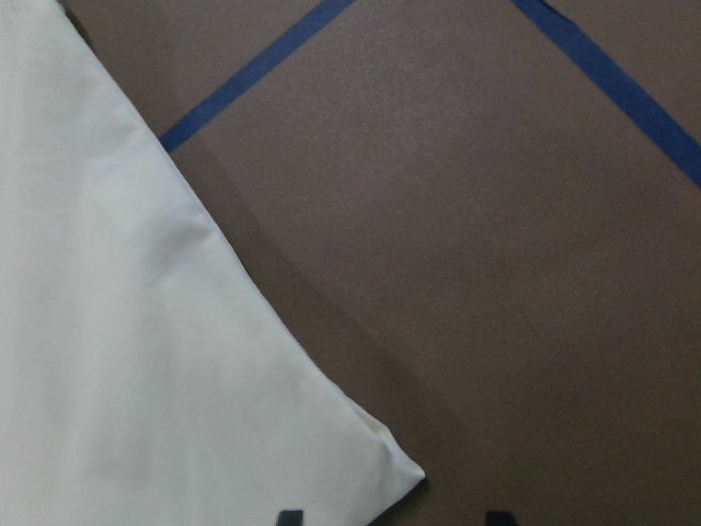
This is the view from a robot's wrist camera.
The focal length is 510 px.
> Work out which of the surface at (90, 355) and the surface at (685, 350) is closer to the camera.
surface at (685, 350)
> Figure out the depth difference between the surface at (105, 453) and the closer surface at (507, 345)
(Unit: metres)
0.029
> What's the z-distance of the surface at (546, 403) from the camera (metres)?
0.163
